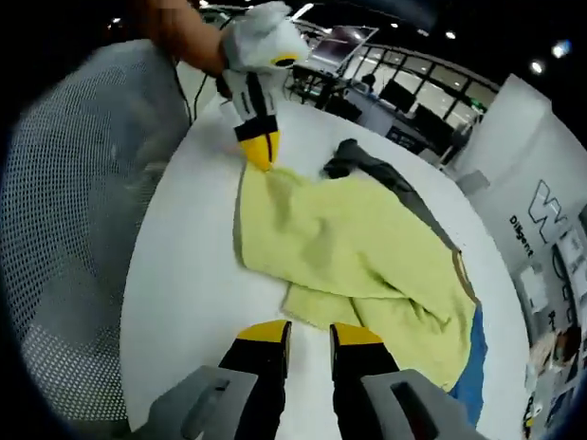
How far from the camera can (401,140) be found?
1.90 m

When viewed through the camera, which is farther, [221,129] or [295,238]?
[221,129]

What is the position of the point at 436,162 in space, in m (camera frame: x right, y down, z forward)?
(1.801, -0.762, 2.009)

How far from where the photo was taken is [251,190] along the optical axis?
0.21m

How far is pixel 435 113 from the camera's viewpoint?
263.6 cm

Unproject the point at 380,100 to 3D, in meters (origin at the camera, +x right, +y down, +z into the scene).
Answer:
(1.168, -1.664, 2.229)

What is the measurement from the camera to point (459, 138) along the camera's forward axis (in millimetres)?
1657

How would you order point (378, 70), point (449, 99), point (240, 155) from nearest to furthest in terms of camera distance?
1. point (240, 155)
2. point (449, 99)
3. point (378, 70)

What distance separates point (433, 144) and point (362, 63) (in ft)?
14.73

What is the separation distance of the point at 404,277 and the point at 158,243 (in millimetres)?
251

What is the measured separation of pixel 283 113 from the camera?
1.394ft

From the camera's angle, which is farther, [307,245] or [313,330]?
[307,245]

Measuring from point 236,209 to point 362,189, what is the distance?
189mm

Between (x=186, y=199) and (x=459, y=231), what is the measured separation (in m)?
0.58

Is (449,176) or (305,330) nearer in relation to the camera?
(305,330)

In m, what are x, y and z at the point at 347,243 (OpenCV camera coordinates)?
(0.056, 0.024, 0.202)

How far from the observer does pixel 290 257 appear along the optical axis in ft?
0.56

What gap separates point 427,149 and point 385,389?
103.25 inches

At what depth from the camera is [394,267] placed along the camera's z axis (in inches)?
8.04

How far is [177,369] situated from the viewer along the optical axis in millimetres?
85

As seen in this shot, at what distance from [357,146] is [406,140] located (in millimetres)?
2081

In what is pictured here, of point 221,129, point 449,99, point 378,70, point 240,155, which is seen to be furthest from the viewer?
point 378,70

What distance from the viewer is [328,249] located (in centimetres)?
18.0
